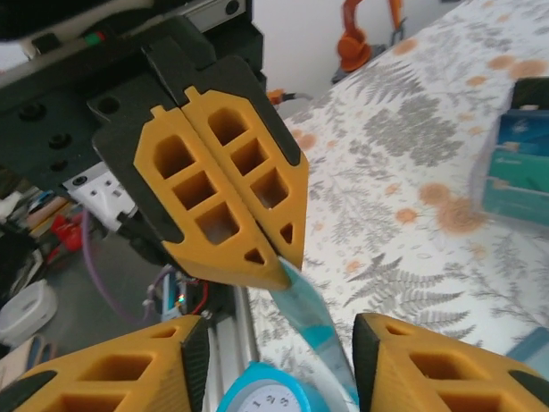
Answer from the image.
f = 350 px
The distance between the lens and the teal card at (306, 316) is 12 cm.
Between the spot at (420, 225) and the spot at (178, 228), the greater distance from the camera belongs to the spot at (420, 225).
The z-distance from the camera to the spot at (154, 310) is 51 cm.
